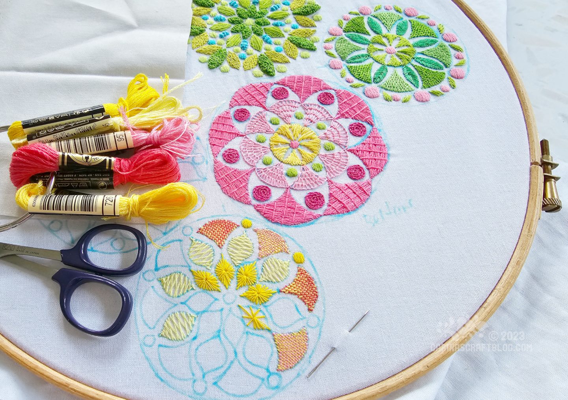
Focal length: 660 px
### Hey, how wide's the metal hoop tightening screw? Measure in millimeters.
Roughly 8 mm.

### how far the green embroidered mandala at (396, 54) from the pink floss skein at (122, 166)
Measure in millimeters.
166 mm

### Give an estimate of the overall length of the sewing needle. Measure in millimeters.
Roughly 41 mm.

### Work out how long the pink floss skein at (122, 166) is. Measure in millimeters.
Maybe 80 mm.

